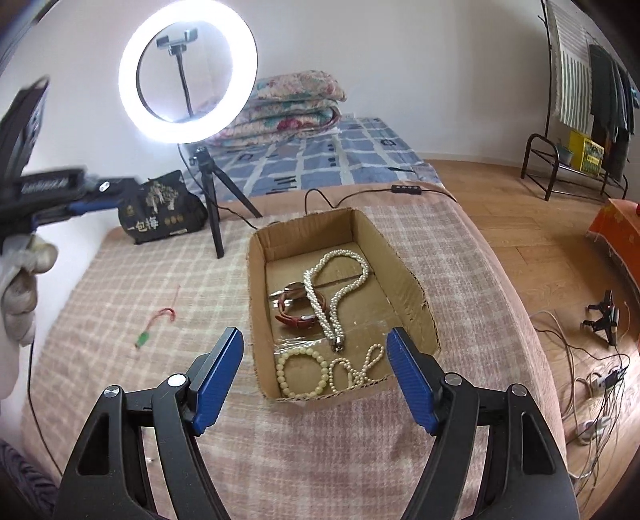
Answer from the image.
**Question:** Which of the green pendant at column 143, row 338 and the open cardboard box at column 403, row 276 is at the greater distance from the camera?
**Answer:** I'd go with the green pendant.

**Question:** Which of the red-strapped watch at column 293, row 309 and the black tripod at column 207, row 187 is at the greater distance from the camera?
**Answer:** I'd go with the black tripod.

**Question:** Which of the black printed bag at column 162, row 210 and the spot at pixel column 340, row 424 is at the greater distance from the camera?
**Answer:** I'd go with the black printed bag at column 162, row 210.

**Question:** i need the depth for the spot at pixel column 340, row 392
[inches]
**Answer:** Looks like 6.9 in.

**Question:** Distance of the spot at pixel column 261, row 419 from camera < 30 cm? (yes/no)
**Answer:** Yes

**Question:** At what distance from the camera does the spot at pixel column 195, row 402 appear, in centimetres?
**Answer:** About 6.5 cm.

